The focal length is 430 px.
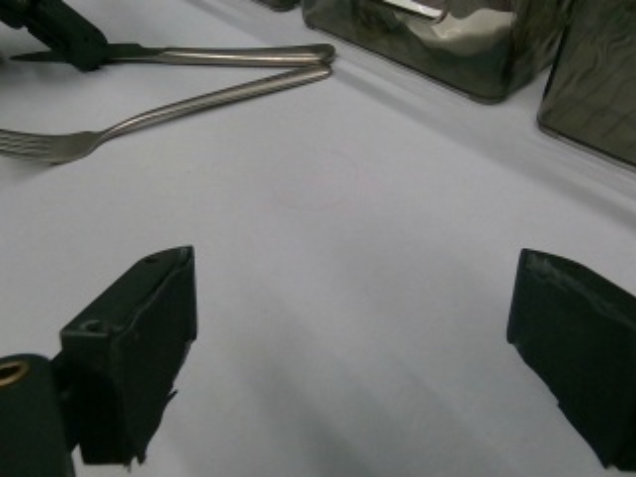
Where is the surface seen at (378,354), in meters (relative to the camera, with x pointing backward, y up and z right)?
(-0.136, -0.037, 0.019)

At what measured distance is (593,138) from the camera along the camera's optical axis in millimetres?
181

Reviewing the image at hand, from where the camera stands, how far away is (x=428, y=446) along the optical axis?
118 millimetres

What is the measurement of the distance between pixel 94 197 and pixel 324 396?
0.143 m

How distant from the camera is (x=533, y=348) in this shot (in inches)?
3.51

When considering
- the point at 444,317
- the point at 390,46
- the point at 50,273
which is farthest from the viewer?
the point at 390,46

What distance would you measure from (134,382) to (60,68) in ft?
0.973

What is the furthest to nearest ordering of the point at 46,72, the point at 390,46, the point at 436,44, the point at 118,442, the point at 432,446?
the point at 46,72
the point at 390,46
the point at 436,44
the point at 432,446
the point at 118,442

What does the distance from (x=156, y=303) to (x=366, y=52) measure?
0.740 ft

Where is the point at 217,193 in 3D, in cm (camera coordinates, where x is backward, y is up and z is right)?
(-19.1, 2.0, -4.5)

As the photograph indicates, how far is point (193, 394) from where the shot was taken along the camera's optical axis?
13.4cm

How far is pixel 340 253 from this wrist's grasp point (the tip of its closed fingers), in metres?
0.051

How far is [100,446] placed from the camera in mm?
65

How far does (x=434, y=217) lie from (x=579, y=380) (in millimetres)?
100

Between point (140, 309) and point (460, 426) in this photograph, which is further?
point (460, 426)

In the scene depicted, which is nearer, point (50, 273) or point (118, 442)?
point (118, 442)

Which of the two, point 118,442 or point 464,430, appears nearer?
point 118,442

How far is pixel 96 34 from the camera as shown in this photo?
266 millimetres

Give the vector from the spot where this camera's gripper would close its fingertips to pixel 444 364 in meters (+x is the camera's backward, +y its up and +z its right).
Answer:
(-0.020, -0.032, 0.032)

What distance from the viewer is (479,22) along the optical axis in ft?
0.628

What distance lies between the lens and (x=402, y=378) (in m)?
0.131

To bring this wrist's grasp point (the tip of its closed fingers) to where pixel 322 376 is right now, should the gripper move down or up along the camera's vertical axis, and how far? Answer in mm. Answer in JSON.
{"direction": "down", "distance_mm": 36}

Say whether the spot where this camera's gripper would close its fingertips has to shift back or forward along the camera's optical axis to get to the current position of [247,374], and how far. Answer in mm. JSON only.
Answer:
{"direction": "forward", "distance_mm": 23}

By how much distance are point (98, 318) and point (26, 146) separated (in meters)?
0.195

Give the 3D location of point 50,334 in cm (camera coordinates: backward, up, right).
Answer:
(-15.2, -3.5, -9.6)

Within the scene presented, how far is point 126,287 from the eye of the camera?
2.98 inches
